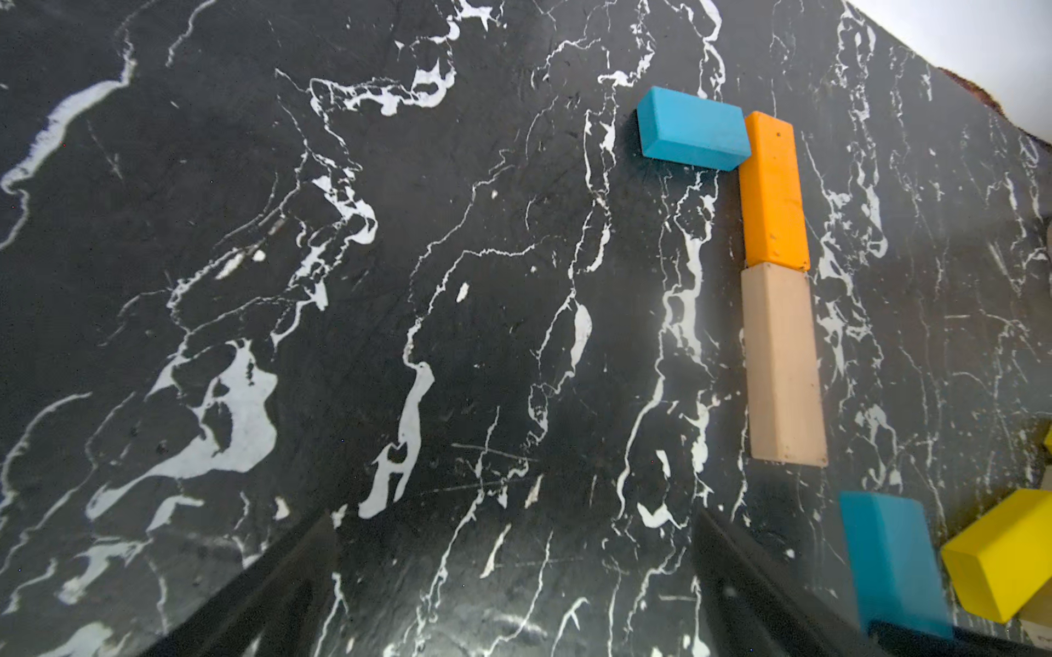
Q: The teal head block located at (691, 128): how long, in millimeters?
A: about 63 millimeters
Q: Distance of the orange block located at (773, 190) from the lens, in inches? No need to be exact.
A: about 8 inches
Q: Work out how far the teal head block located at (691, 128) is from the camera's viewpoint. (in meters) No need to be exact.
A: about 0.19 meters
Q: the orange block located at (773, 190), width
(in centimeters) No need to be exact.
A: about 3 centimeters
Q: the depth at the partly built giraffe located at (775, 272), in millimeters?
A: about 185 millimeters
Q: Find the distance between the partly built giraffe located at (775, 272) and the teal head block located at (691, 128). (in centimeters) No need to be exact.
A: about 8 centimeters
